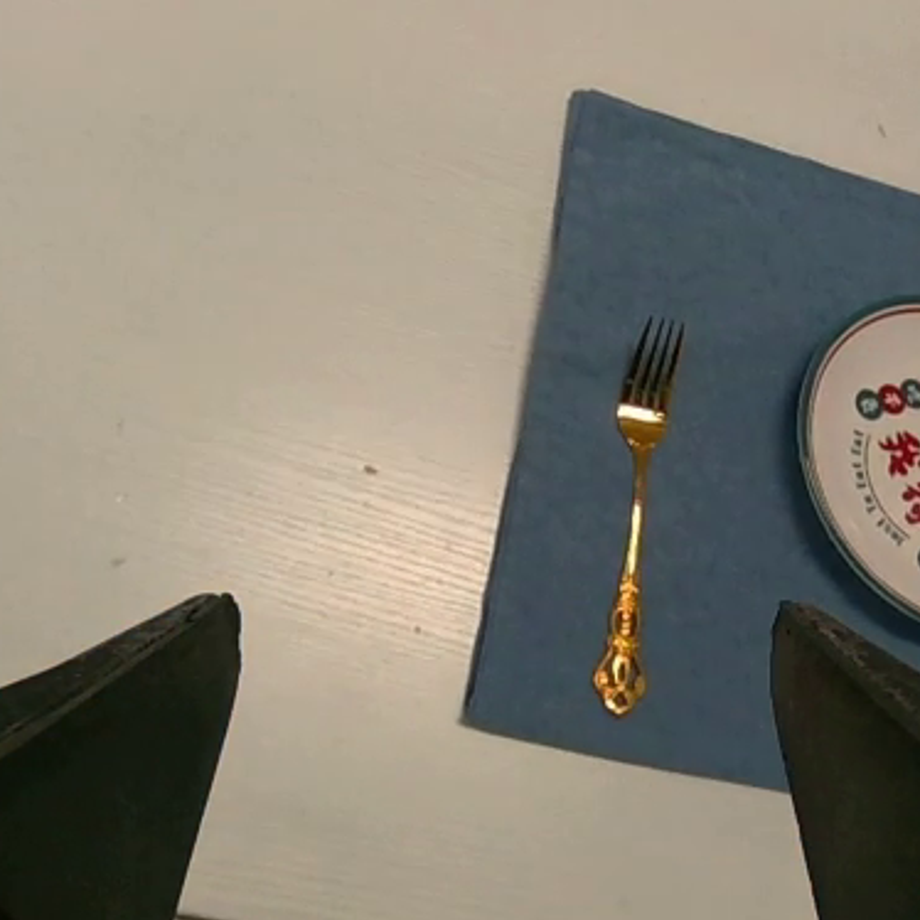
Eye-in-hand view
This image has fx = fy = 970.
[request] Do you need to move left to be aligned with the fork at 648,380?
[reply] No
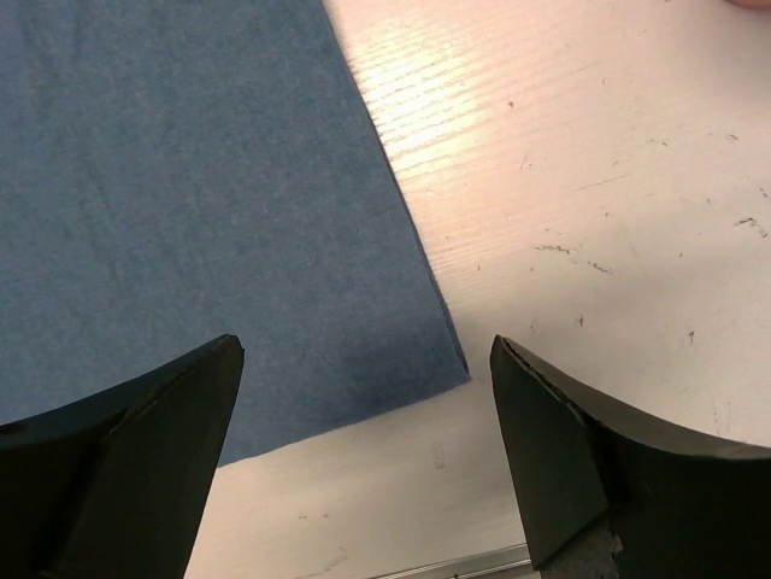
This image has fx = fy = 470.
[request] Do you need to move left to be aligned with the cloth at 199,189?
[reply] Yes
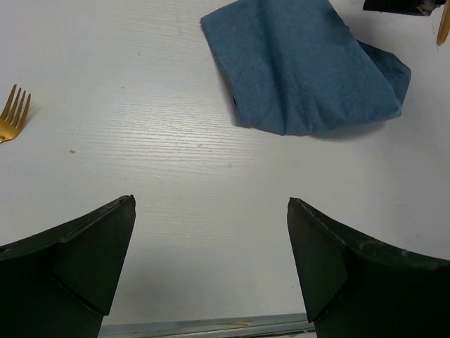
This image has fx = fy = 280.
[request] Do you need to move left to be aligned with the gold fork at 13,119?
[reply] Yes
